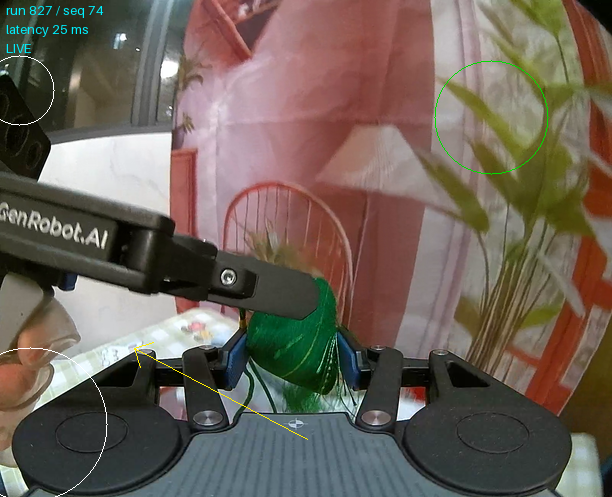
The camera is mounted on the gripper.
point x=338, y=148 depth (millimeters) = 513
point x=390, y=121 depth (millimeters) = 431
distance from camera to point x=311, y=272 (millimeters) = 621
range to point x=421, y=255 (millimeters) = 459
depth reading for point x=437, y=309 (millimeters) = 457
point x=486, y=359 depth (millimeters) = 403
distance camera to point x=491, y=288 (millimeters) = 385
